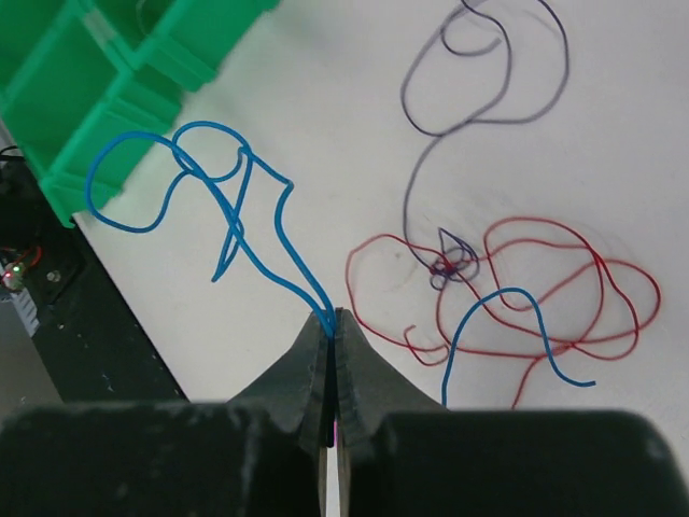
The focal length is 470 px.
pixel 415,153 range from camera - 37 cm
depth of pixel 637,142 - 31 cm
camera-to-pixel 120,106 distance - 41 cm
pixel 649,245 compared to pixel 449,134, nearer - Pixel 649,245
